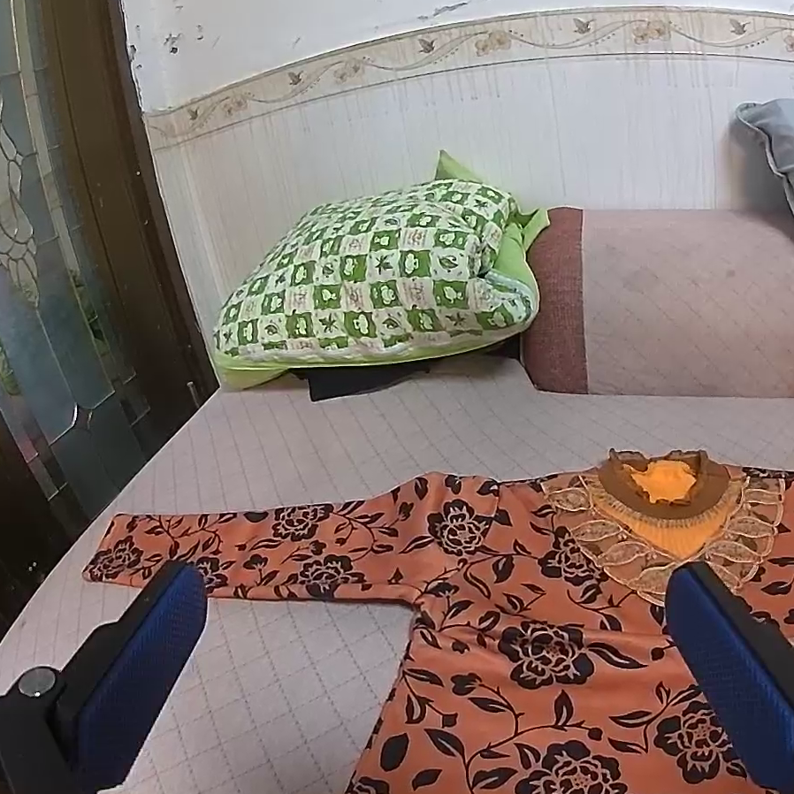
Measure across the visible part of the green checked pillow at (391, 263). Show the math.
Physical size: about 46.8 cm
Edges: (240, 287), (526, 242)
Apparent size = sqrt((526 - 240)^2 + (287 - 242)^2) = 290 px
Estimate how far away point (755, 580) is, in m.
0.422
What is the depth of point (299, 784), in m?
0.326
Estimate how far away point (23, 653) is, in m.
0.445
